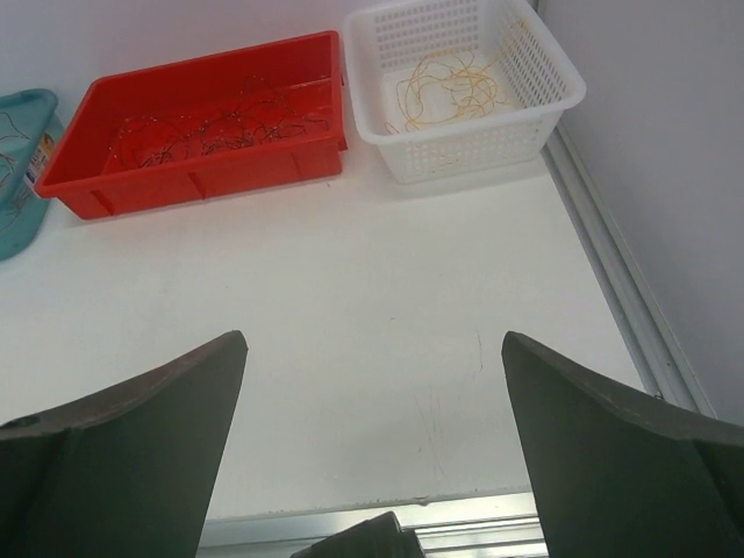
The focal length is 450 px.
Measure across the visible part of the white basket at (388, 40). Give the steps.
Real span ≈ 27.3 cm
Edge pixels: (353, 102), (570, 61)
Span in the image = √((570 − 353)² + (102 − 61)²) = 221 px
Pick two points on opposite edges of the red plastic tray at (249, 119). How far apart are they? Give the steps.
Real span ≈ 43.4 cm
Edge pixels: (53, 153), (340, 101)
Span in the image = √((340 − 53)² + (153 − 101)²) = 292 px
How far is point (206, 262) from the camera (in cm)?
59.3
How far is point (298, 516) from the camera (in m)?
0.40
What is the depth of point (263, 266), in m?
0.57
